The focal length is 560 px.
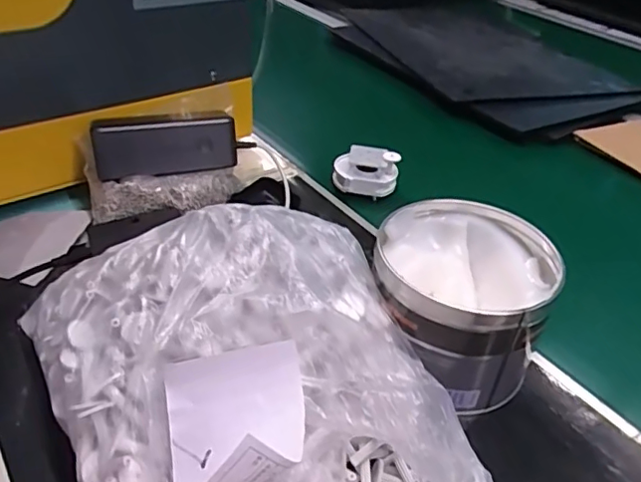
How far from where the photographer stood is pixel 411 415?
297 mm

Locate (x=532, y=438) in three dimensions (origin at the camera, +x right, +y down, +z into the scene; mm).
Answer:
(148, 138, 388)

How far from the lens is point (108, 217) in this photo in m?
0.501

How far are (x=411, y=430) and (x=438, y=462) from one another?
0.022 meters

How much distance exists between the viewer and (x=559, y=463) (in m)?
0.375

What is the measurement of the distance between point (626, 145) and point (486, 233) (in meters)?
0.483

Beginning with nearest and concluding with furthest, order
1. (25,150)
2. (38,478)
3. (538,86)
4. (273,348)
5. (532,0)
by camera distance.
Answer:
1. (273,348)
2. (38,478)
3. (25,150)
4. (538,86)
5. (532,0)

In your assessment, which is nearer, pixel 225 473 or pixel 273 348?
pixel 225 473

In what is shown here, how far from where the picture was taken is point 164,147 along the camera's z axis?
513 mm

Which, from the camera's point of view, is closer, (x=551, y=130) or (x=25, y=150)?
(x=25, y=150)

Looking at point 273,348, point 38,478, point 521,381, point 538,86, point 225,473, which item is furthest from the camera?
point 538,86

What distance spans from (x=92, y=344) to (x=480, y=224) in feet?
0.952

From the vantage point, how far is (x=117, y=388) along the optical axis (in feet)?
1.020

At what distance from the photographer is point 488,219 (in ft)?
1.407

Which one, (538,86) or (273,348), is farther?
(538,86)

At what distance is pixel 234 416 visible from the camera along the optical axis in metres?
0.299

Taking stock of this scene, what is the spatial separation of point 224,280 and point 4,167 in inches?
12.25

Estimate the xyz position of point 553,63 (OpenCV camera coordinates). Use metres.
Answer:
(0.410, -0.312, 0.975)

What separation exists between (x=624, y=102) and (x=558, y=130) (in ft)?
0.663

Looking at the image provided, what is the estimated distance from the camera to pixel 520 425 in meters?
0.395

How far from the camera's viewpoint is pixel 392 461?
1.155 feet

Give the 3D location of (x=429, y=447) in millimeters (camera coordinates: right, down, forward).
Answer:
(58, 110, 296)

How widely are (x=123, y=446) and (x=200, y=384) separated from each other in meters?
0.050
